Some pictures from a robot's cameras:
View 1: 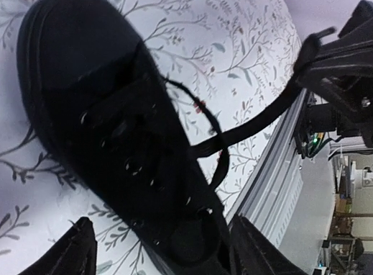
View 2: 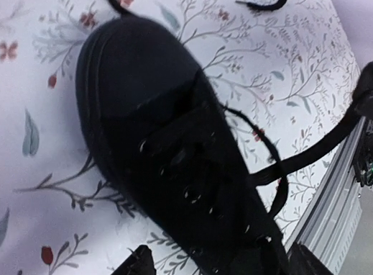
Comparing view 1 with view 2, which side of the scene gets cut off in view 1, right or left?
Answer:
left
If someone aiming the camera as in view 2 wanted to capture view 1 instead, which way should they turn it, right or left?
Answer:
right
